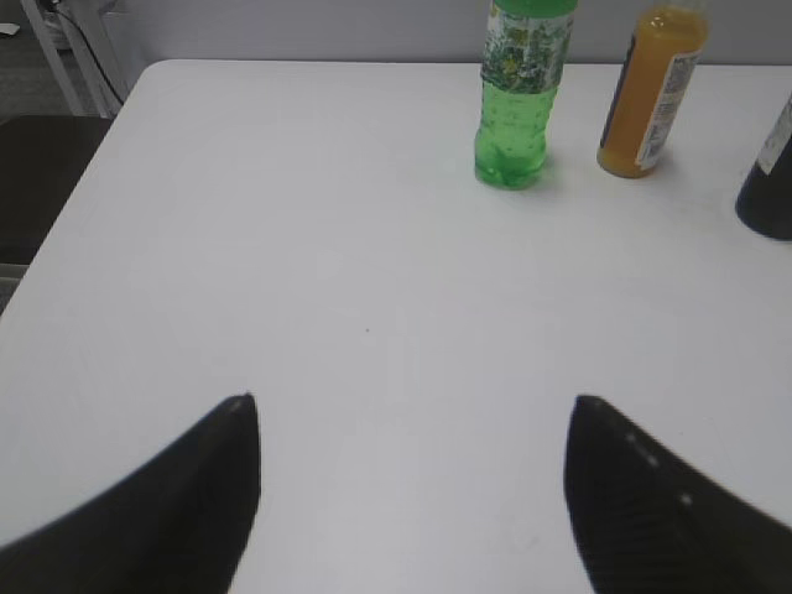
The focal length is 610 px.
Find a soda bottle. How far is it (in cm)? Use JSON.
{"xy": [529, 31], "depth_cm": 38.3}
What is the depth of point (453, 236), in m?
0.452
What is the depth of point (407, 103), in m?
0.574
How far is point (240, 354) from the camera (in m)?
0.375
